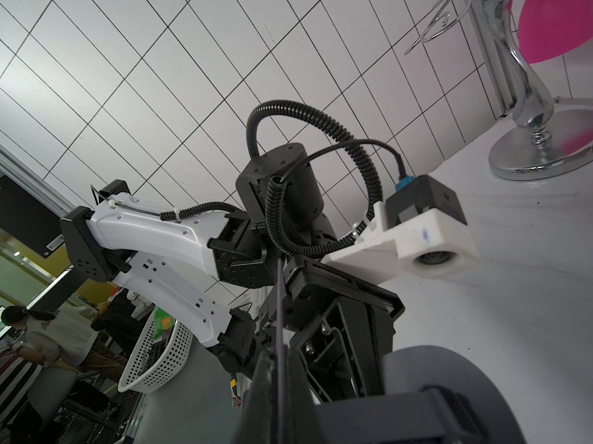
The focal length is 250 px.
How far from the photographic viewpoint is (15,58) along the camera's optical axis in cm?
47.1

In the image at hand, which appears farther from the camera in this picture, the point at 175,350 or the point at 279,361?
the point at 175,350

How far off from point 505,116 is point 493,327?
21.00 inches

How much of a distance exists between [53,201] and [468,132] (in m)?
1.070

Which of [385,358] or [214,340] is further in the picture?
[214,340]

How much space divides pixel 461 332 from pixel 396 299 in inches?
8.81

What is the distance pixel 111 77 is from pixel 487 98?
886 millimetres

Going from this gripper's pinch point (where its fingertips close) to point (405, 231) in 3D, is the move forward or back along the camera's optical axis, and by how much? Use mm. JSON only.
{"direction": "forward", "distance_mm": 48}

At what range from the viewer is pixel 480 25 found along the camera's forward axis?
57.4cm

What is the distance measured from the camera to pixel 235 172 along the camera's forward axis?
2.064 ft

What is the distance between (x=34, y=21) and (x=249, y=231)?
0.628 meters

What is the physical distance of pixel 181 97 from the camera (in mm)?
546

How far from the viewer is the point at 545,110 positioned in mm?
422

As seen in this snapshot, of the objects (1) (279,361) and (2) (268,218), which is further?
(2) (268,218)

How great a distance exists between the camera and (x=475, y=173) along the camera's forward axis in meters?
0.536

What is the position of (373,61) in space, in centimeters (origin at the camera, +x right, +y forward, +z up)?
(17.4, 58.3, 34.3)

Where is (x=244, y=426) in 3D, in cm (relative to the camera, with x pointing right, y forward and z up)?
(-1.3, 6.0, -4.7)

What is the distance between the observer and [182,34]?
0.503 m

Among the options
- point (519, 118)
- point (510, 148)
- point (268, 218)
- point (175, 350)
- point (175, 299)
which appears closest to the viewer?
point (268, 218)

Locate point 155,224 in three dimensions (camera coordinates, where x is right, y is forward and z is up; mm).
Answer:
(-174, 292, -3)

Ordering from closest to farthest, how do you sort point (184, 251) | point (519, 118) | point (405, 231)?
point (405, 231)
point (184, 251)
point (519, 118)

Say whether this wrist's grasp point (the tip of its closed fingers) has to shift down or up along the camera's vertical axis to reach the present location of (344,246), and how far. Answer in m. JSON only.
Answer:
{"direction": "up", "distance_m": 0.032}

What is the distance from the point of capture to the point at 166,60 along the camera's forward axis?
515 mm

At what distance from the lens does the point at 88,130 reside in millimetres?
540

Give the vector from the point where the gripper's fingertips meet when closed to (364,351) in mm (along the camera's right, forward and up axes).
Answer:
(46, 54, -20)

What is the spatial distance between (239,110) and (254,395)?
0.596 m

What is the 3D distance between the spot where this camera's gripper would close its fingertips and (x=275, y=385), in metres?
0.023
